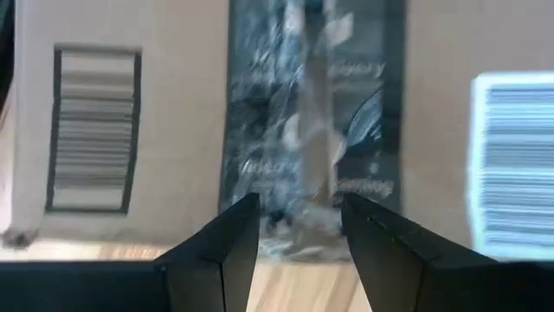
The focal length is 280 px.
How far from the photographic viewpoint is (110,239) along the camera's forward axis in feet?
0.404

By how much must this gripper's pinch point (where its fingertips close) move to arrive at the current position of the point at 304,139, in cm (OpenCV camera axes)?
(0.1, -2.8, 1.2)

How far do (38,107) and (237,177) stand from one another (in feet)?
0.309

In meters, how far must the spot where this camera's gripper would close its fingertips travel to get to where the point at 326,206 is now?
0.017

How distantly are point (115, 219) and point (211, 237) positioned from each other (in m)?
0.079

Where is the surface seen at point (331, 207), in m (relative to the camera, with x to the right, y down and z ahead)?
(0.023, 0.021, 0.122)

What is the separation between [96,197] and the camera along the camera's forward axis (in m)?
0.123

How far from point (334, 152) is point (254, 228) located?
0.053 m

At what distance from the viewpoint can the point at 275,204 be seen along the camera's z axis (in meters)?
0.123

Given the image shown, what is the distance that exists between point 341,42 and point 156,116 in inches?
3.46

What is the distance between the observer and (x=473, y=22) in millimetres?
117

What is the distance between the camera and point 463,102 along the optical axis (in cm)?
12.0

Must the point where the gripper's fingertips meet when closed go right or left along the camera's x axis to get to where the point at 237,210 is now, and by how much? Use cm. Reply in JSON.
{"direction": "left", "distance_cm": 2.3}

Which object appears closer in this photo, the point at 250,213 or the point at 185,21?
the point at 250,213

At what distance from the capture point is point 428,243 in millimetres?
66

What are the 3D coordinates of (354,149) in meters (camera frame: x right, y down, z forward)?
(0.033, -0.004, 0.123)

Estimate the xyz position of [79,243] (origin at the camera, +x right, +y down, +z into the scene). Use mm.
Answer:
(-89, 38, 124)

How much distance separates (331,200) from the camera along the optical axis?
0.402 feet

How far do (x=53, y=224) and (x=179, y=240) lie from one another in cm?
5.6

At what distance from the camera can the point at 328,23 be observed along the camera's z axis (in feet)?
0.398

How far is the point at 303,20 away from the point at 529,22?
0.093 meters

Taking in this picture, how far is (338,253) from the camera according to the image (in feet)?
0.390

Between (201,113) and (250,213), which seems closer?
(250,213)
